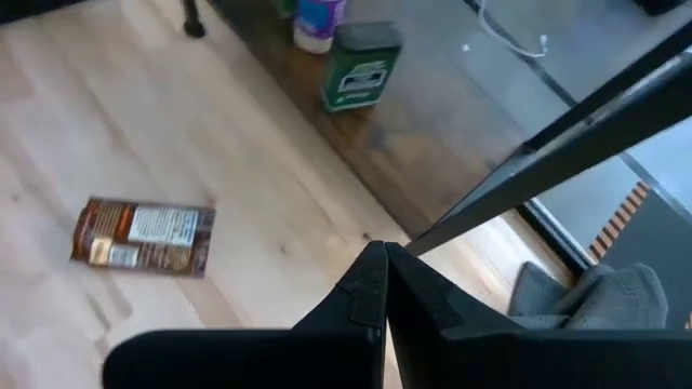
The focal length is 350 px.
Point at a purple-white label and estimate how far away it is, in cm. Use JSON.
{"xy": [316, 23], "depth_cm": 34.6}
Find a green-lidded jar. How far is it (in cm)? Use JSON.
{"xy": [366, 50], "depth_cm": 29.2}
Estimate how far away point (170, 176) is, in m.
0.408
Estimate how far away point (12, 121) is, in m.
0.391
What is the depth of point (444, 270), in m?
0.439
